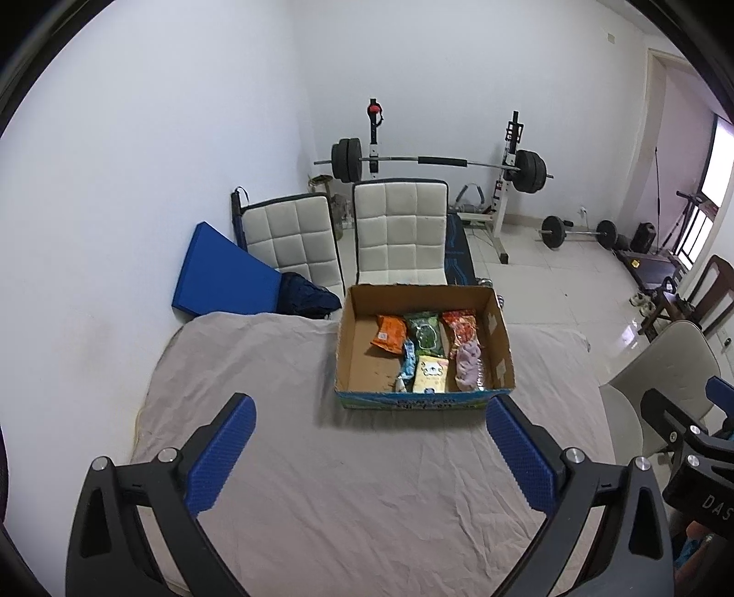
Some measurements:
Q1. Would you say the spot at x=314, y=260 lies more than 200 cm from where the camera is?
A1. No.

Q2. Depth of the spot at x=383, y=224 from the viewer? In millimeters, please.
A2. 1089 mm.

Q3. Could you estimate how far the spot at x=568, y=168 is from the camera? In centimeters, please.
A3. 161.8 cm.

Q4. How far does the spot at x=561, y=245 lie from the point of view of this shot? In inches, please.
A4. 76.7 in.

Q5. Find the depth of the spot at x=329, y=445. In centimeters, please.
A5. 46.5 cm.

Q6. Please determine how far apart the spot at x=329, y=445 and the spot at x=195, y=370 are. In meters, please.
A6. 0.359 m.

